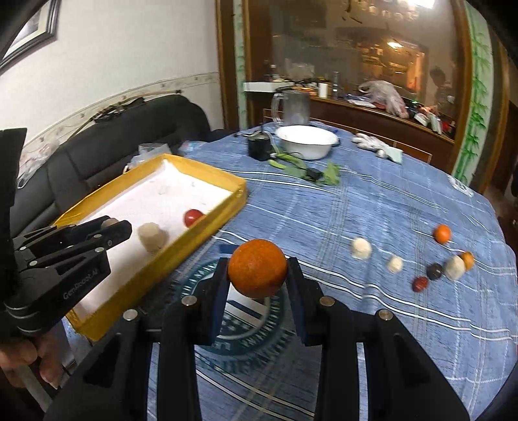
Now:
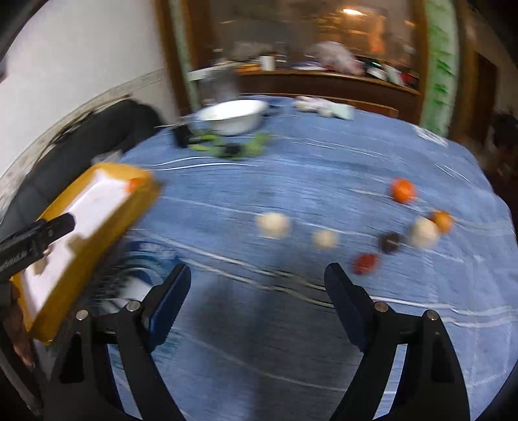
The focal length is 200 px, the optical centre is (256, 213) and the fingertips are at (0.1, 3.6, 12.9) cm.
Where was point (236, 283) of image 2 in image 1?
[335, 290]
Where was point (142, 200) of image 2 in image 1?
[235, 205]
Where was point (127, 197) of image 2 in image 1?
[224, 199]
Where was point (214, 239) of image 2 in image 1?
[311, 253]
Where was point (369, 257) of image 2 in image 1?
[423, 279]
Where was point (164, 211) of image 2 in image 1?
[255, 219]
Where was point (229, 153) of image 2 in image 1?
[309, 177]
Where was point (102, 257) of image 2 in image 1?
[188, 255]
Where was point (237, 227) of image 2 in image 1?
[329, 245]
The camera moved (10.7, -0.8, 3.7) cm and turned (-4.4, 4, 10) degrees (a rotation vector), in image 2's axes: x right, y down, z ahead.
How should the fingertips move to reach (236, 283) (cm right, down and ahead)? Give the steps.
Same point in image 1: (335, 290)
Lens distortion: too large to triangulate
Depth by eye: about 17.5 cm
Right of the camera: about -1.9 cm
Down from the camera: about 6.4 cm
Offset = (right, down, depth) - fingertips = (-1.9, 6.4, 17.5) - (0.1, 3.6, 12.9) = (-2.0, 2.8, 4.6) cm
Is that point where the fingertips would close? no
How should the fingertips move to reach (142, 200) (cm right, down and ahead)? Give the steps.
Same point in image 1: (235, 205)
Lens distortion: too large to triangulate
Depth by eye: about 25.3 cm
Right of the camera: about -16.4 cm
Down from the camera: about -1.9 cm
Offset = (right, down, depth) - fingertips = (-16.4, -1.9, 25.3) - (0.1, 3.6, 12.9) = (-16.5, -5.5, 12.4) cm
Is that point where the fingertips would close? no
